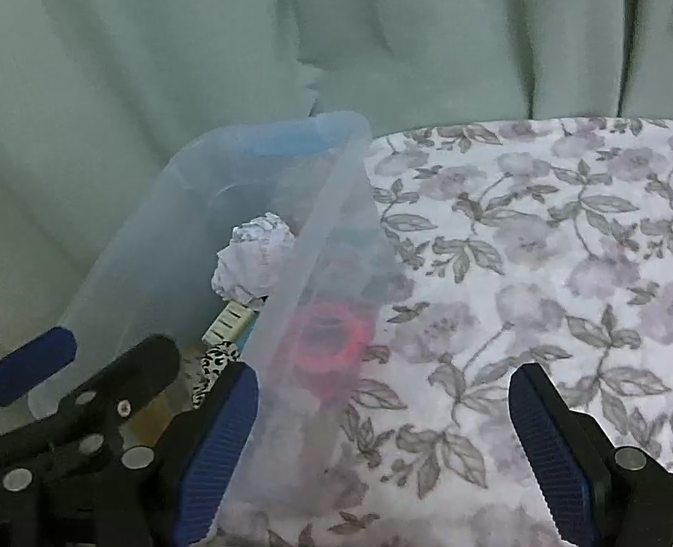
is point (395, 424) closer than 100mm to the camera No
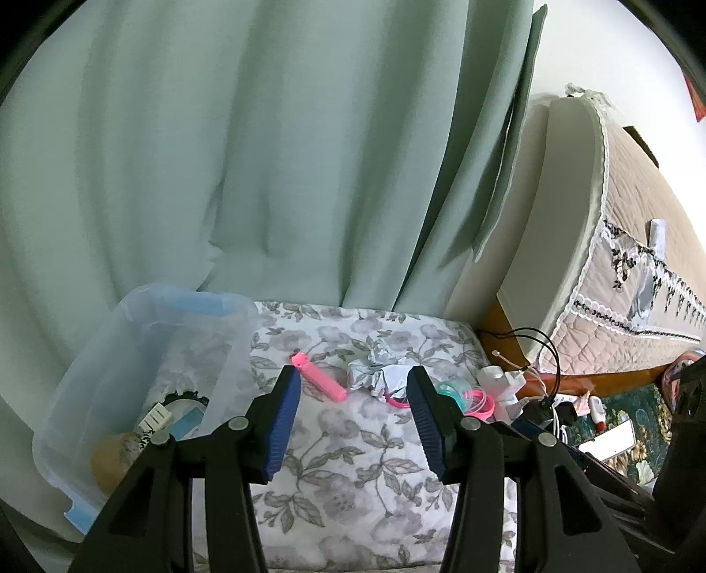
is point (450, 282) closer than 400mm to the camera No
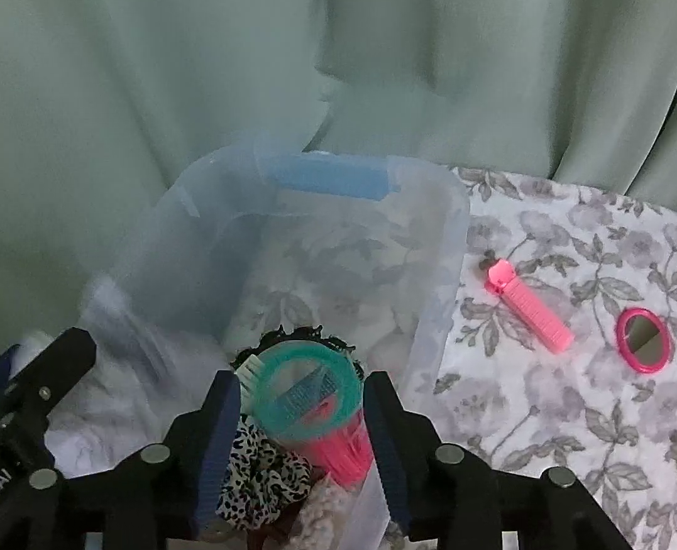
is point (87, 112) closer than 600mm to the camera Yes
